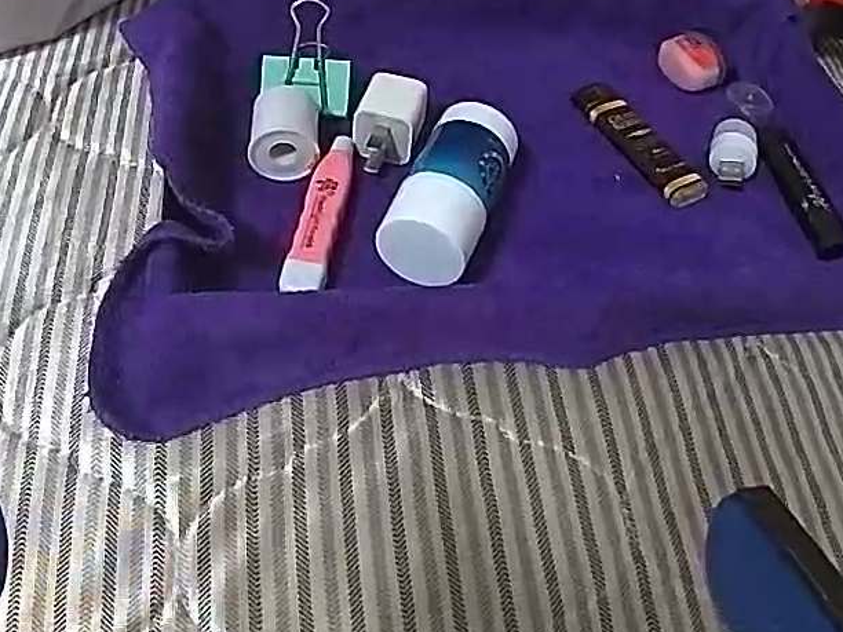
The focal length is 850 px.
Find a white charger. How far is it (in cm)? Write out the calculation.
Position in the image: (393, 120)
Edges: (375, 169), (400, 75)
Size in pixels = √((400 - 375)² + (169 - 75)²) = 97 px
Actual size ≈ 4.4 cm
Depth = focal length · actual size / size in pixels = 850 · 4.4 / 97 = 38.6 cm
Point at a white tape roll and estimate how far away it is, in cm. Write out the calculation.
Position in the image: (284, 135)
Edges: (281, 180), (289, 84)
Size in pixels = √((289 - 281)² + (180 - 84)²) = 96 px
Actual size ≈ 4.1 cm
Depth = focal length · actual size / size in pixels = 850 · 4.1 / 96 = 36.3 cm
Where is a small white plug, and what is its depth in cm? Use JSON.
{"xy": [732, 150], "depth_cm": 36.4}
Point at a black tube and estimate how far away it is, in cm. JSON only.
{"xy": [810, 198], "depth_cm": 35.5}
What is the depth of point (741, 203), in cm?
36.6
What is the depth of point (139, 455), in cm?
27.8
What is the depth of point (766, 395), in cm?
30.3
